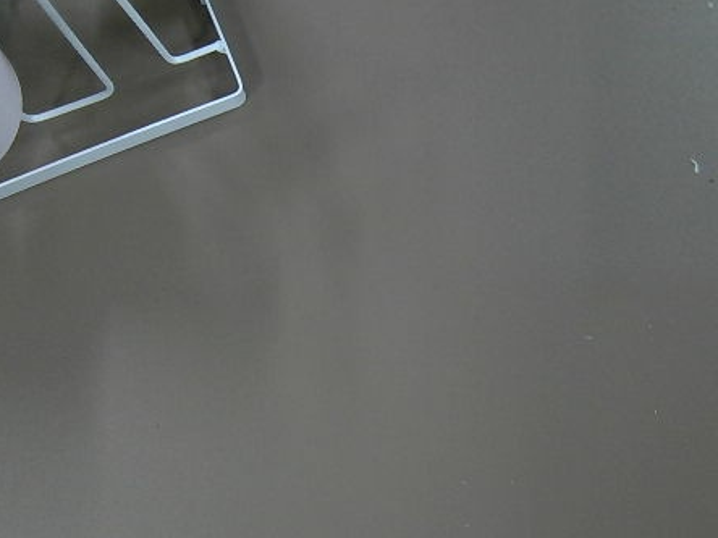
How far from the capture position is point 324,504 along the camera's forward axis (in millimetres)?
353

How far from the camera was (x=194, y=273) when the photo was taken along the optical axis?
1.202 ft

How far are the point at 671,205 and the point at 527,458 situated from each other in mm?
147

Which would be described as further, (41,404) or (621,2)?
(621,2)

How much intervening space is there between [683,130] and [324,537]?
0.272 m

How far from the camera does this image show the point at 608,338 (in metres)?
0.368

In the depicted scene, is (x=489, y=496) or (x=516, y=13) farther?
(x=516, y=13)

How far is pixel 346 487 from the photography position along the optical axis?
35.5 centimetres

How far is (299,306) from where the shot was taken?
366 mm

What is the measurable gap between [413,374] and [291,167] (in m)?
0.118

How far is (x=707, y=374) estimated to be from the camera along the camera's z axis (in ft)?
1.207

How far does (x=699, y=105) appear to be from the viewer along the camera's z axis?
387 millimetres

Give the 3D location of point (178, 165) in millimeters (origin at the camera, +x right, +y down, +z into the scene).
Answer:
(-88, -50, 373)

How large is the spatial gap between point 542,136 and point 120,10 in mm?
218

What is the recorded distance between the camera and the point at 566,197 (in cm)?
37.8

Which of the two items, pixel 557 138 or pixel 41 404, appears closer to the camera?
pixel 41 404

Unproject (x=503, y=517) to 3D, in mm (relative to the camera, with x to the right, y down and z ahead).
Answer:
(70, 120, 355)

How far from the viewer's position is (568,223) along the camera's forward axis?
14.80 inches

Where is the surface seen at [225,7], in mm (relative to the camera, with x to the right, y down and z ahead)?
(-66, -130, 385)

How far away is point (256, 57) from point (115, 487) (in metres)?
0.219

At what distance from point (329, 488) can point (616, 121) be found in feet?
0.765
